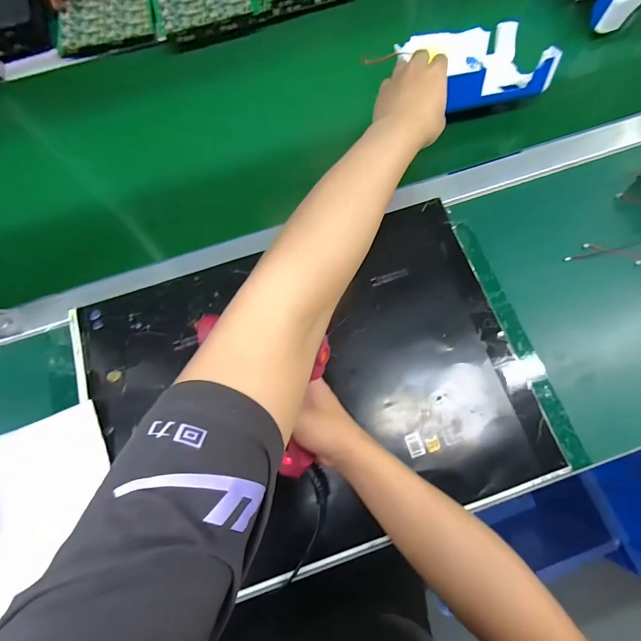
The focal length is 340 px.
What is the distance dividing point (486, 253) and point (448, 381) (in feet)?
0.58

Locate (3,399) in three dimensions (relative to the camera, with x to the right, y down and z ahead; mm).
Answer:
(-371, 93, 413)

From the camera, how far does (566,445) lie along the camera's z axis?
353mm

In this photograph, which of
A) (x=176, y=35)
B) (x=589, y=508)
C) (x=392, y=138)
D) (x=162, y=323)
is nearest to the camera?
(x=392, y=138)

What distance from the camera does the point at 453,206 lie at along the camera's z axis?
440 millimetres

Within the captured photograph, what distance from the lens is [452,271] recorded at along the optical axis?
419 mm

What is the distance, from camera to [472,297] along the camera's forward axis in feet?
1.34

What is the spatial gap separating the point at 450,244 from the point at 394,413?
0.747 ft

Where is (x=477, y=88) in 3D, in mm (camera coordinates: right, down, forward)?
(207, -304, 435)

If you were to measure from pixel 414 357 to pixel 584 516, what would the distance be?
767 millimetres

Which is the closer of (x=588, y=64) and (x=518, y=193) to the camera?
(x=518, y=193)

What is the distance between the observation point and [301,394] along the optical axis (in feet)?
0.70

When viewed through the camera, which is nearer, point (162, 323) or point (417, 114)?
point (417, 114)

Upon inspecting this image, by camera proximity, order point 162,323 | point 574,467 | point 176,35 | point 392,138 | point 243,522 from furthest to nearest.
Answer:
point 176,35 > point 162,323 > point 574,467 > point 392,138 > point 243,522

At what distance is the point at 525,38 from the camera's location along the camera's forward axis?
617 mm

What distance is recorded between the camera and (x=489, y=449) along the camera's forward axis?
0.36 metres

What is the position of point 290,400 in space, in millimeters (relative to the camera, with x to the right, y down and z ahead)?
(-17, 48, 201)

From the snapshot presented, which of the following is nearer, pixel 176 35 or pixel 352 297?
pixel 352 297

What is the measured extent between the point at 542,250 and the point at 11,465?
674 mm

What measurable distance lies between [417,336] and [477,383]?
0.09m

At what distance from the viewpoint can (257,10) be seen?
548 millimetres

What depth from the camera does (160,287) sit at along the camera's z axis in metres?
0.44

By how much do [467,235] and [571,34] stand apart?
0.49m
